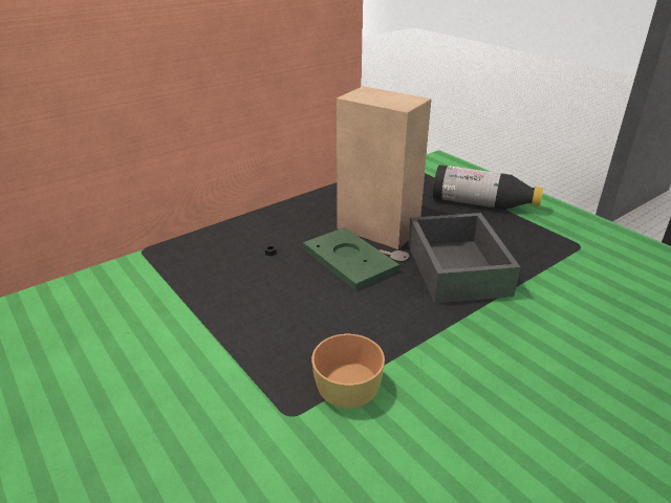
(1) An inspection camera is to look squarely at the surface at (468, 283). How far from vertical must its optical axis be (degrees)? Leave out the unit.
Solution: 90
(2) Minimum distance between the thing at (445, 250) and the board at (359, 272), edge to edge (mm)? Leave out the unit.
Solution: 29
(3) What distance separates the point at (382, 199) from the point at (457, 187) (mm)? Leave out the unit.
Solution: 179
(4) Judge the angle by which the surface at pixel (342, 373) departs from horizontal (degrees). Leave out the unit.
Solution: 0
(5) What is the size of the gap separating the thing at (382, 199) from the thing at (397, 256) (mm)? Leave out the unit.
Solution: 6
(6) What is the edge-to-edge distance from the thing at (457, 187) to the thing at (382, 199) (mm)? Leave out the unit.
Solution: 91
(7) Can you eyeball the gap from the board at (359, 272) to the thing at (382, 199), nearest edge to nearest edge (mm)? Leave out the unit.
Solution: 5
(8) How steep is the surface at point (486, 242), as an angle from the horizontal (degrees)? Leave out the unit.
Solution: 90
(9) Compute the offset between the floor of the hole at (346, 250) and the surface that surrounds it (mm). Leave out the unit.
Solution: 7
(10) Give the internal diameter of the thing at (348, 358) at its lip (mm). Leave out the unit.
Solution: 71
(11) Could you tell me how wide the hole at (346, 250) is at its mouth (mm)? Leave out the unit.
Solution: 38
